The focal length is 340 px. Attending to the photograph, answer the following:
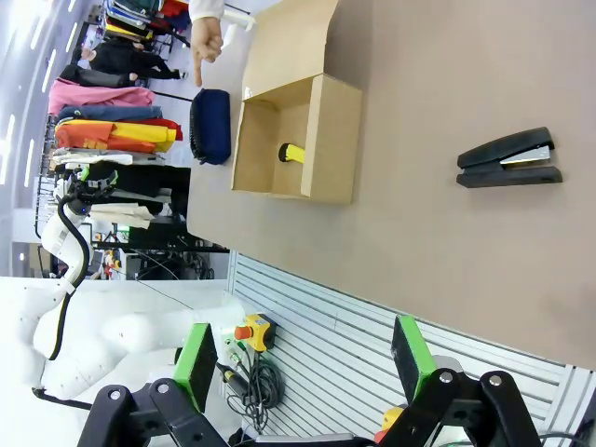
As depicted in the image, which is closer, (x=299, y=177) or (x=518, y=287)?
(x=518, y=287)

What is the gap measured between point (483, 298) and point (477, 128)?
199 mm

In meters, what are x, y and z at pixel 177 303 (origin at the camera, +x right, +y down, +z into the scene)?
(-0.746, 0.450, 1.953)

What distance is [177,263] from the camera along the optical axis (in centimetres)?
334.4

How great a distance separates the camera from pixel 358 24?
0.503 m

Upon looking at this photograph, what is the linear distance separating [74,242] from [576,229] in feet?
3.591

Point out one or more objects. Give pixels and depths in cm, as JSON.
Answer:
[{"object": "stapler", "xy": [508, 159], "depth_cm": 30.0}]

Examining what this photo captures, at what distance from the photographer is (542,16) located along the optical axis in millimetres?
262

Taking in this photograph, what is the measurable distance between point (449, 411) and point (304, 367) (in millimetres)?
760

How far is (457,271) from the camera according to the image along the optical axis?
372mm

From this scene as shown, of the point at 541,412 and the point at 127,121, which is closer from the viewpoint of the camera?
the point at 541,412

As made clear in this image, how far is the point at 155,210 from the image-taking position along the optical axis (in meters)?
2.057

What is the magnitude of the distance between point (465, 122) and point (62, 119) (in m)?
2.050

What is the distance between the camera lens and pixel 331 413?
70.9 centimetres

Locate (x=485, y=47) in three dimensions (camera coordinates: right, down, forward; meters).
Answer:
(0.232, -0.226, 0.331)

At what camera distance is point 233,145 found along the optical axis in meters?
0.837

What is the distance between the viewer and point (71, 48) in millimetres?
6213

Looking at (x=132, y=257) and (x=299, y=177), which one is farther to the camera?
(x=132, y=257)
